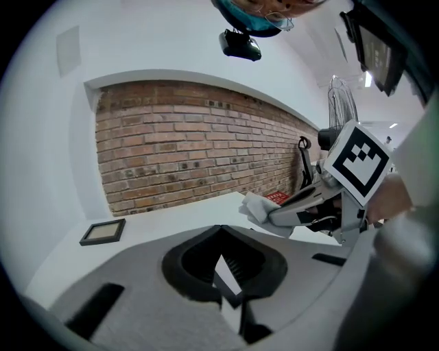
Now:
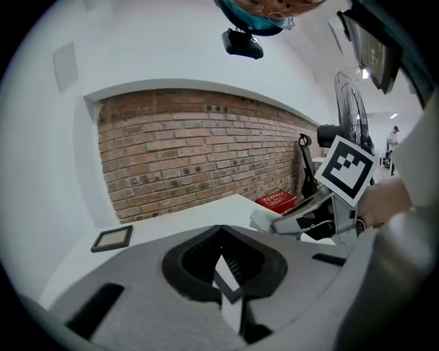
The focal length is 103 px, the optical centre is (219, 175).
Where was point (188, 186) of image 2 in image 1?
[185, 181]
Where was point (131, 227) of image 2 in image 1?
[123, 220]
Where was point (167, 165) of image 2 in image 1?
[164, 158]
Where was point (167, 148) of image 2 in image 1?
[166, 141]
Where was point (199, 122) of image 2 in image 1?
[200, 116]
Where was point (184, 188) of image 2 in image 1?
[181, 184]
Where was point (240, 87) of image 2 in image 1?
[244, 84]
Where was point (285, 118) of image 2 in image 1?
[286, 120]
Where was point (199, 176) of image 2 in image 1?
[197, 172]
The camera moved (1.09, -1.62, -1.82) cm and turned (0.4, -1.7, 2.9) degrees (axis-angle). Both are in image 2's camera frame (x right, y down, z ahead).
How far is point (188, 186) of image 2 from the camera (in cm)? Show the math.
Match in image 1: (185, 181)
Lens distortion: small
Without the rotation = (185, 181) rotated by (-0.4, 1.7, -2.9) degrees = (189, 183)
Disparity in y = 183 - 186 = -3 px, too small to triangulate
Depth by eye: about 64.8 cm
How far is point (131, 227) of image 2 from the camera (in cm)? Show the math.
Match in image 1: (123, 220)
Lens distortion: too large to triangulate
Depth by eye: about 29.8 cm
